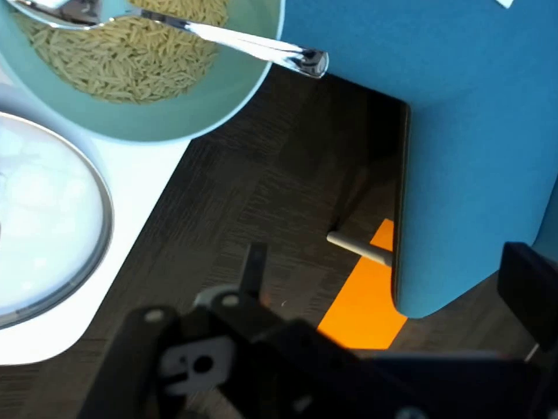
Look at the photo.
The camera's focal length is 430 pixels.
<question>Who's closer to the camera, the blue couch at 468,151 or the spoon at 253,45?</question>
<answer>The spoon</answer>
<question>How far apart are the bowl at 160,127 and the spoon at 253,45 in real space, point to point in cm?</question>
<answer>7.5 centimeters</answer>
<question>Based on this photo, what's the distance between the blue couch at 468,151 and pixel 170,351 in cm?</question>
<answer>83.9 centimeters</answer>
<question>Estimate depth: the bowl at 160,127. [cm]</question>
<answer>26.4 centimeters</answer>
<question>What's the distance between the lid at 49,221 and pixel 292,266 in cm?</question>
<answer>111.8 centimeters</answer>
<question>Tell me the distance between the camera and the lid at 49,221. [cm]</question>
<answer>31.9 centimeters</answer>
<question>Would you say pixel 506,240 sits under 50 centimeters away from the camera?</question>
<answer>No</answer>
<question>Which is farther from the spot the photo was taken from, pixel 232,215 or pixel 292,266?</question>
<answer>Pixel 292,266</answer>
